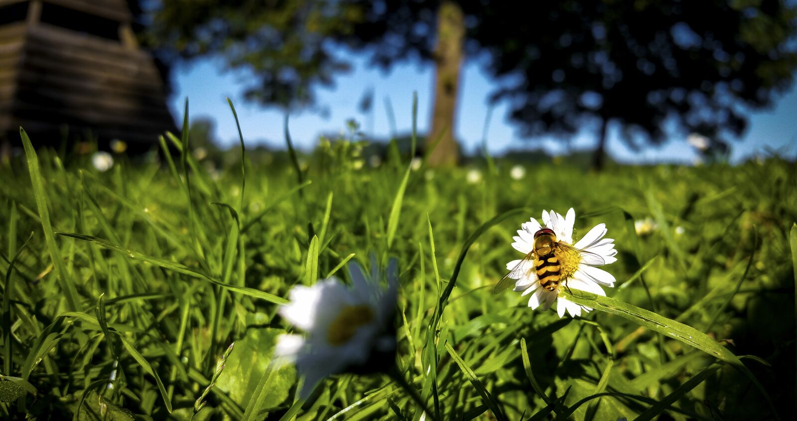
- estimated 3D distance, the white daisy flower at column 341, row 325 to the spot at column 234, row 357: 2.2 in
- measured depth of the white daisy flower at column 341, row 325: 2.9 in
- the yellow flower center at column 348, row 323 distance from viewpoint: 2.9 in
- depth to the hoverfly at column 548, row 262: 3.6 in
- Euclidean the hoverfly at column 548, row 262–the yellow flower center at column 348, row 323: 1.5 in
- farther from camera (the spot at column 234, row 357 vs the spot at column 331, row 318): the spot at column 234, row 357
